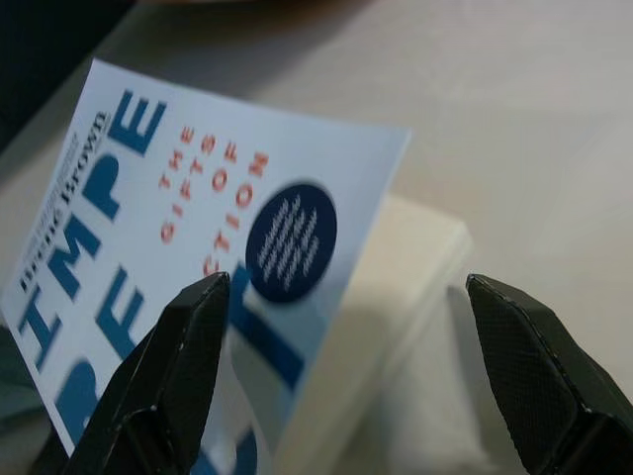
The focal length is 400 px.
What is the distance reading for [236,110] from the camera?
0.133 m

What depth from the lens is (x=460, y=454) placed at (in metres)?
0.101

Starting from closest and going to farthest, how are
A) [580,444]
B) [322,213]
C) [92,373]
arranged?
[580,444]
[322,213]
[92,373]

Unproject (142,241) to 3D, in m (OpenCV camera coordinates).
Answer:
(-0.064, 0.004, 0.148)

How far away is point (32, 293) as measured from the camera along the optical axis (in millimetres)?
186

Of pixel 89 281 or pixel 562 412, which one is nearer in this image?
pixel 562 412

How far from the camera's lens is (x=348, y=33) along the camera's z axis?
220mm

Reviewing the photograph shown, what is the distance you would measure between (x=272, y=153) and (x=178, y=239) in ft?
0.154

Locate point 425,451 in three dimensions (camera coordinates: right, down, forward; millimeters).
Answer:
(29, 58, 105)

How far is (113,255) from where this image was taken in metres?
0.156

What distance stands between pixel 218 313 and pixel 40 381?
0.118 m

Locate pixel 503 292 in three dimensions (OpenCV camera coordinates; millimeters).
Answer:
(45, 14, 93)

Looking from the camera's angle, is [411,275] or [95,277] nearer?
[411,275]

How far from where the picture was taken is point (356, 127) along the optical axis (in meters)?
0.102

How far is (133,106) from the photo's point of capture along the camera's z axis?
171 mm

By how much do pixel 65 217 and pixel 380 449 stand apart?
0.169 meters

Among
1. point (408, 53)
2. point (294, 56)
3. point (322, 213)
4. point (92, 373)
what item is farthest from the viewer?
point (294, 56)

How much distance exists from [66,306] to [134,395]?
12.3 cm

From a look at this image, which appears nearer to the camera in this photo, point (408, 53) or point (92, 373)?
point (92, 373)

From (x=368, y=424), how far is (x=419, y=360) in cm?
2.3

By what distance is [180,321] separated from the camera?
0.081m

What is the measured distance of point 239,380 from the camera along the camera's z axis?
4.29 inches
